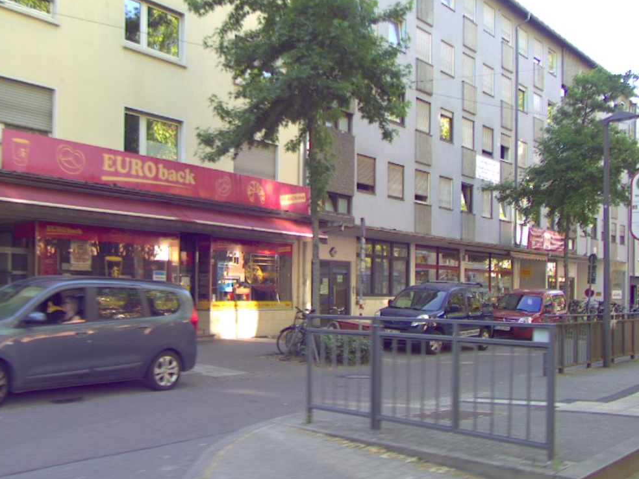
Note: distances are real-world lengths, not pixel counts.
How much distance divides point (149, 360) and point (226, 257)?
13.3 meters

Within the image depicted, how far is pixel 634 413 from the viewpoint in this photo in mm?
7068

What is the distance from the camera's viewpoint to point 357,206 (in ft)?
77.0

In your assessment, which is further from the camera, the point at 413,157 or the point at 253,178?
the point at 413,157

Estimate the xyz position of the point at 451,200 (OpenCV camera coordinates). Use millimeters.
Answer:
(5391, -1544, 29155)

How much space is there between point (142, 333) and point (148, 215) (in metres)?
5.74

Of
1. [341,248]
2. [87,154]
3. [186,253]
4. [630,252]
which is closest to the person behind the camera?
[87,154]

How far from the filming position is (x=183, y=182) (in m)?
16.0

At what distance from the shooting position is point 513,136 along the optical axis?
34.3 metres

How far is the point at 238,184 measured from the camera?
1760 cm

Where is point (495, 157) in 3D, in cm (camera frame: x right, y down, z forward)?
(797, -362, 3259)

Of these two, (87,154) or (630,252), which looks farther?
(630,252)

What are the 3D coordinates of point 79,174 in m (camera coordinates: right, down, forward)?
(-5.21, -1.41, 13.54)

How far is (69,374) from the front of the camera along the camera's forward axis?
318 inches

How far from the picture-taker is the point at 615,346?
13091mm

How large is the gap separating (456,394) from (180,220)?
8.30 metres

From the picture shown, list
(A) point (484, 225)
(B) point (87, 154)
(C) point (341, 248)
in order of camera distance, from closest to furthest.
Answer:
1. (B) point (87, 154)
2. (C) point (341, 248)
3. (A) point (484, 225)

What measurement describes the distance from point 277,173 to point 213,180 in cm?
375

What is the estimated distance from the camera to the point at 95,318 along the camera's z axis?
8499 mm

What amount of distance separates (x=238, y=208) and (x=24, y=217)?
5.97 meters

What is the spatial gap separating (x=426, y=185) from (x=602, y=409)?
67.1ft

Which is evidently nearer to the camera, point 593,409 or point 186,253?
point 593,409

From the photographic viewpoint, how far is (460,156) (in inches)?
1173
